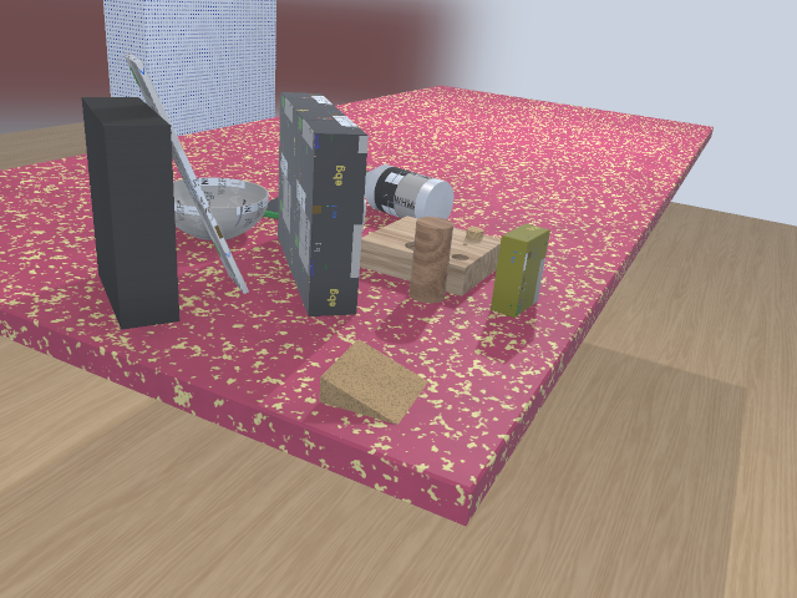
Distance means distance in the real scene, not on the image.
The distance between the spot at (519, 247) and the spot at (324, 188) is 18.4 cm.
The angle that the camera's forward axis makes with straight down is 66°.
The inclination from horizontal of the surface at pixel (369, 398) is 19°.
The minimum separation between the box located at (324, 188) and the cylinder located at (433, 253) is 6.1 cm.
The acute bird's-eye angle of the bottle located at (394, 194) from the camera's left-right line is 40°.
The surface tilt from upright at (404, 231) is 90°.
